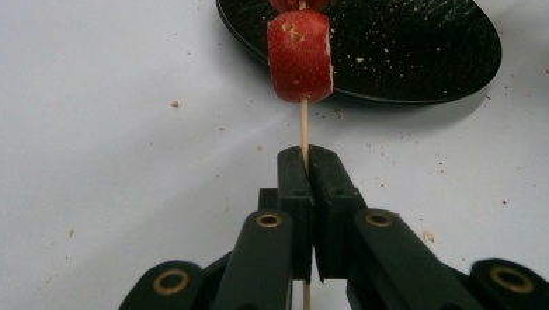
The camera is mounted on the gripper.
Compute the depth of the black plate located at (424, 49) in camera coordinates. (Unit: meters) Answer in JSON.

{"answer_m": 0.221}

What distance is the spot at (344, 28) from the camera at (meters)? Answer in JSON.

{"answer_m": 0.228}

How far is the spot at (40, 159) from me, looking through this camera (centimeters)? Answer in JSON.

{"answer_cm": 14.6}

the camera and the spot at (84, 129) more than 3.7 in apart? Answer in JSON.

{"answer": true}

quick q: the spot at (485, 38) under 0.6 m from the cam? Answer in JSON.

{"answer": true}

